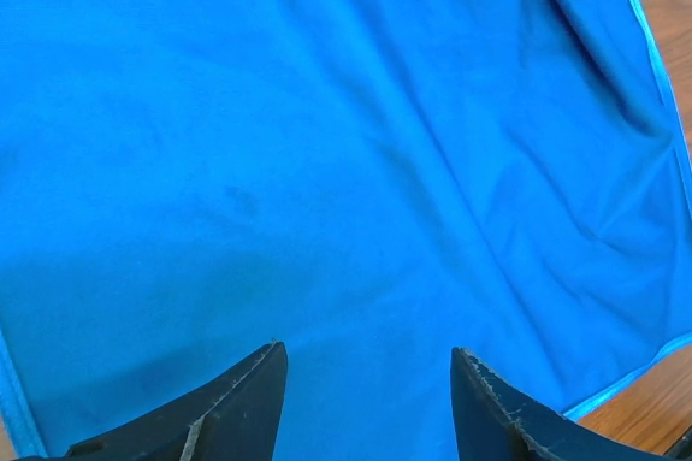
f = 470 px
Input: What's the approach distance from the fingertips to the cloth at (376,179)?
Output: 115 mm.
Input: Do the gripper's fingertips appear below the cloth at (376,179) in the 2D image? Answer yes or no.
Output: Yes.
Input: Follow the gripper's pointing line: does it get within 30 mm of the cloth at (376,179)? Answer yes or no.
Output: Yes.
